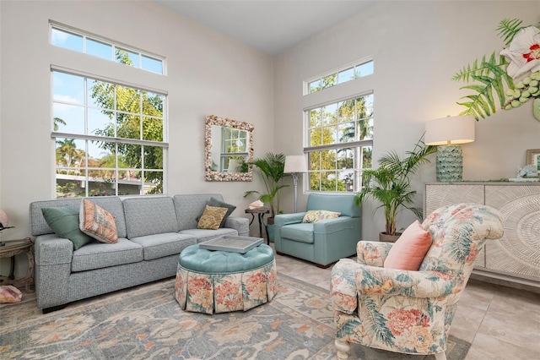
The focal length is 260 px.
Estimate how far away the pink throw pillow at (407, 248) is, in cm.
154.6
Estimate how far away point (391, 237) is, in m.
3.242
